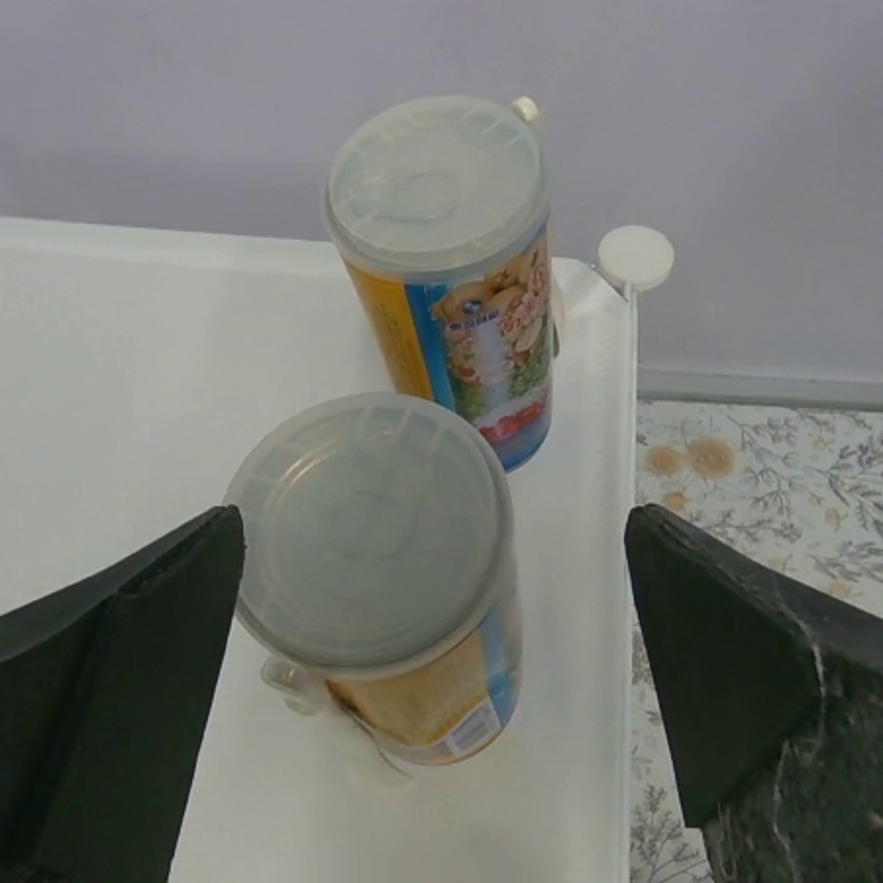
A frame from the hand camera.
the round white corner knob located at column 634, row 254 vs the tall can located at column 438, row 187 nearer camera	the tall can
